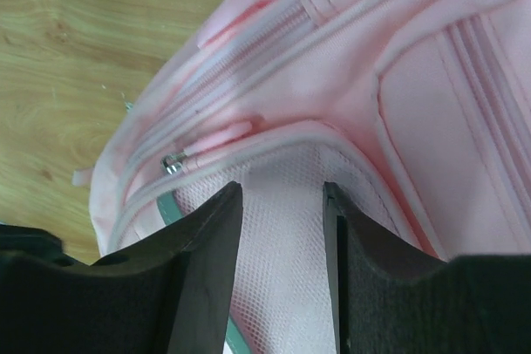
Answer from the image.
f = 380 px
The bag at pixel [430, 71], left of the hand or right of it? -> right
So how far away from us is the bag in this picture in inches? Leave out the unit. -> 4.7
